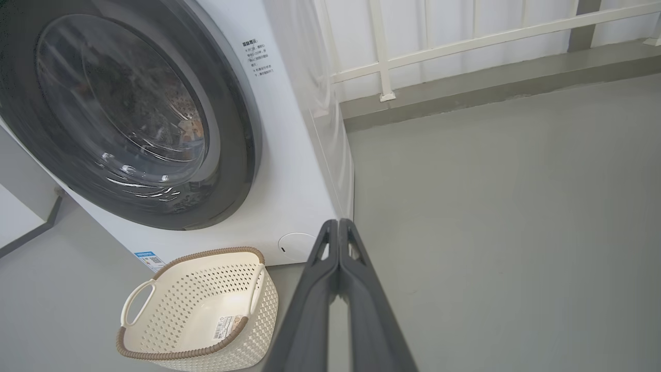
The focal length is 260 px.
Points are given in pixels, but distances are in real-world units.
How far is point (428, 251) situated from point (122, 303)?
84.1 cm

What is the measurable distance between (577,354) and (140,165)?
2.670 ft

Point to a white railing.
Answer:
[465,45]

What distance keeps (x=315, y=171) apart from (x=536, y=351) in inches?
17.15

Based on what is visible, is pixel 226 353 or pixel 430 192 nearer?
pixel 226 353

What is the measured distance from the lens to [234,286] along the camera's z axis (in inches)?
23.91

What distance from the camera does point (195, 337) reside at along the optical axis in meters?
0.56

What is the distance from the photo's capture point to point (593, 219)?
50.4cm

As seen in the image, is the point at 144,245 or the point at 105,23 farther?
the point at 144,245

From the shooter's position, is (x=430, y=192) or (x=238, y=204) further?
(x=430, y=192)

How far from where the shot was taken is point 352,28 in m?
1.00

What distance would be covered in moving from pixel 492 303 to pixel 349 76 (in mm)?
948

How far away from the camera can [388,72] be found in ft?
3.52

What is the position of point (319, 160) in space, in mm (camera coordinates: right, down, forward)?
(-17, -42, 433)

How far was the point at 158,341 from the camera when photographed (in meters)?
0.52

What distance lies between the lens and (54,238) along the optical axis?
1.15 meters

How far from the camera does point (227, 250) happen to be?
56.2 cm

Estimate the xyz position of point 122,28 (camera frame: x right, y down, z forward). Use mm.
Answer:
(-280, -213, 329)
